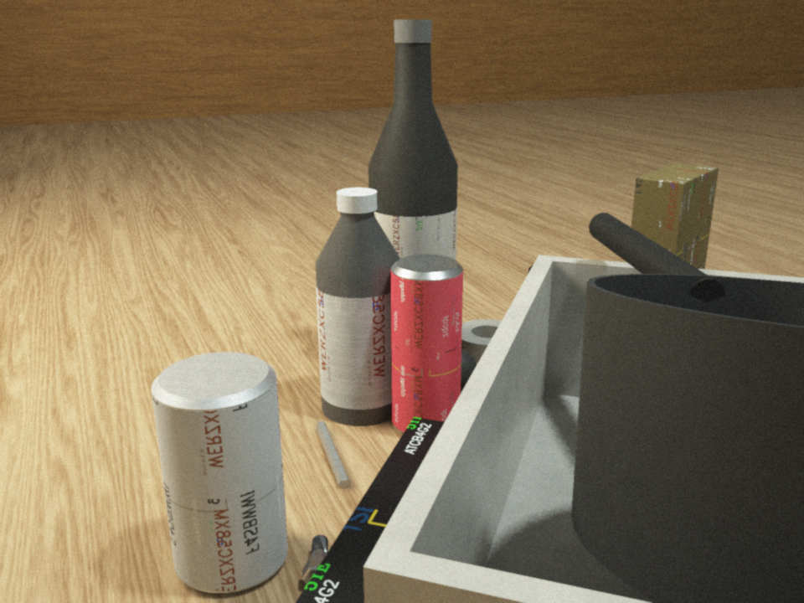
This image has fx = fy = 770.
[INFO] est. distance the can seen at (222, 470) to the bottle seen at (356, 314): 200 mm
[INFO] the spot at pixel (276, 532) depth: 433 mm
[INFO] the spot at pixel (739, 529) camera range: 272 mm
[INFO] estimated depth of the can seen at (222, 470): 397 mm
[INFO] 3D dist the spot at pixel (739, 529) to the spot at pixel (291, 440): 374 mm
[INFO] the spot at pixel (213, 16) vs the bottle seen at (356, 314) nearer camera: the bottle seen at (356, 314)
